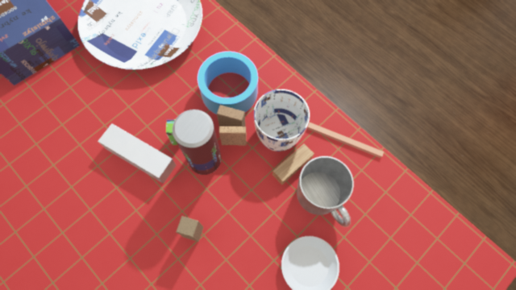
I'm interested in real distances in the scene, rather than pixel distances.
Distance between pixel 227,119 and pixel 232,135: 2.6 centimeters
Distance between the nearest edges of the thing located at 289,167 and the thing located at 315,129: 3.5 centimeters
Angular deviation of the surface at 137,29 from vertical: 90 degrees
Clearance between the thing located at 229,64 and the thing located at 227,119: 0.8 centimeters
